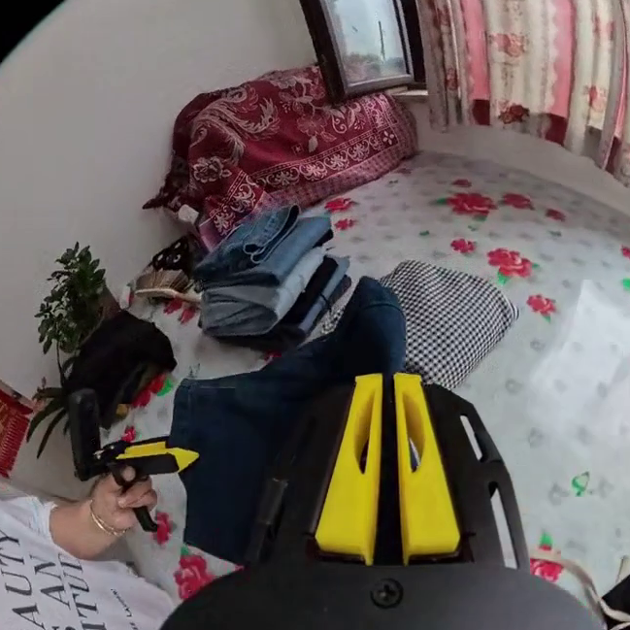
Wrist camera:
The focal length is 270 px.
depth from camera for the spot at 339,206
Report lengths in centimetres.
approximately 130.6 centimetres

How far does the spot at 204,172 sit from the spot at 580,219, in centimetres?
approximately 169.0 centimetres

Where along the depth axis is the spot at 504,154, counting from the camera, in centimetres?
approximately 113.5 centimetres

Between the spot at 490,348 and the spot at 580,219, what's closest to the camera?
the spot at 490,348

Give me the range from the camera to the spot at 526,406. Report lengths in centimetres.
approximately 43.9 centimetres

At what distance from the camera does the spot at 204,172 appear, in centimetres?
approximately 118.1 centimetres

